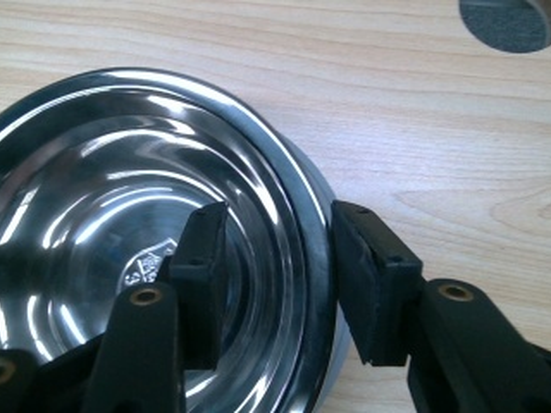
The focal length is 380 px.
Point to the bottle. I can't see the bottle here.
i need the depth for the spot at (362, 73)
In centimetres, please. 18.0 centimetres or so.
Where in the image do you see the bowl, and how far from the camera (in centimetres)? (59, 250), 14.1 centimetres
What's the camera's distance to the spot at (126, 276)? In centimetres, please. 14.7 centimetres, roughly.
